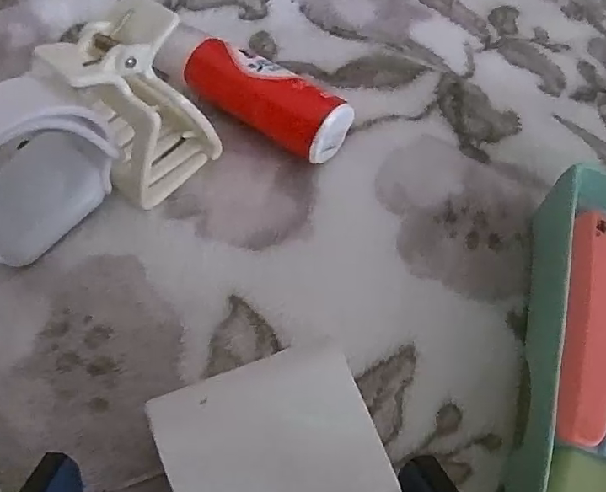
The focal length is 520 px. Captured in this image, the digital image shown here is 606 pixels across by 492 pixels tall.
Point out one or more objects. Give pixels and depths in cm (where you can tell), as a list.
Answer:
- cream clip (142, 102): 12.5 cm
- red-and-white tube (272, 102): 14.9 cm
- white band (11, 178)
- flat white square block (274, 468): 9.2 cm
- teal-rimmed tray (555, 266): 12.9 cm

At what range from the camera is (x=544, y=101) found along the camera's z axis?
19.4cm

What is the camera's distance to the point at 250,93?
151 millimetres

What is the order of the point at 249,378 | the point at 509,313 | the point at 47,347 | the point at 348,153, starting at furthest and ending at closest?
the point at 348,153, the point at 509,313, the point at 47,347, the point at 249,378

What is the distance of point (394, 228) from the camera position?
6.05 inches

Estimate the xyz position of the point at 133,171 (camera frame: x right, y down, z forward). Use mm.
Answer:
(-46, -22, 138)

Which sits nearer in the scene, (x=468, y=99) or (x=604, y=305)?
(x=604, y=305)

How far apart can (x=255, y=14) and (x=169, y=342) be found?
5.48 inches

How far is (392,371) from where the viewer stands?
13.2 cm

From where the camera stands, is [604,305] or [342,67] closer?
[604,305]

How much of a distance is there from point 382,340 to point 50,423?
90 mm

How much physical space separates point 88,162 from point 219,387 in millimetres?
78

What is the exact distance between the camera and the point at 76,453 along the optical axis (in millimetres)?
112

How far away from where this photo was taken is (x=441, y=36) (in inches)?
7.99

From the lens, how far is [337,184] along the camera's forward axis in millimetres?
159

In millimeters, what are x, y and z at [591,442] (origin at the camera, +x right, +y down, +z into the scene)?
(72, 44, 106)

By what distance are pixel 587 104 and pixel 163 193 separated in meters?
0.181

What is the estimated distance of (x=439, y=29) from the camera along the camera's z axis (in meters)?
0.206
